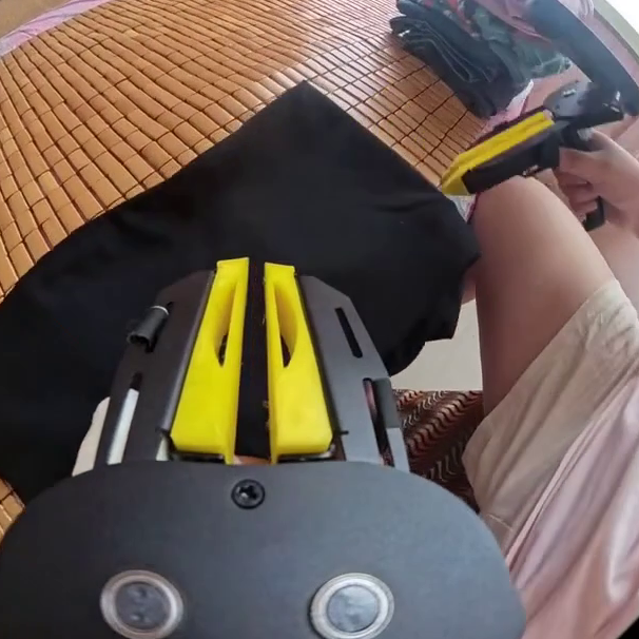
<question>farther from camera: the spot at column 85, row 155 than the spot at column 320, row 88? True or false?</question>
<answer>False.</answer>
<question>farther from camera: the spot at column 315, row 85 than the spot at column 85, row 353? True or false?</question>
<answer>True.</answer>
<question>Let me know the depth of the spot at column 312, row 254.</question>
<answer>~28.3 centimeters.</answer>
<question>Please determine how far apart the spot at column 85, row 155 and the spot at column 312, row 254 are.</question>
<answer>~31.4 centimeters.</answer>
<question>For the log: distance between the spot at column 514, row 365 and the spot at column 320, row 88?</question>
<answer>~45.0 centimeters.</answer>
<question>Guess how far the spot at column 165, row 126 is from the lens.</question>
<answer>~28.3 centimeters.</answer>
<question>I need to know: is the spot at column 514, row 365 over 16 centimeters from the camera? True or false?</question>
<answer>True.</answer>
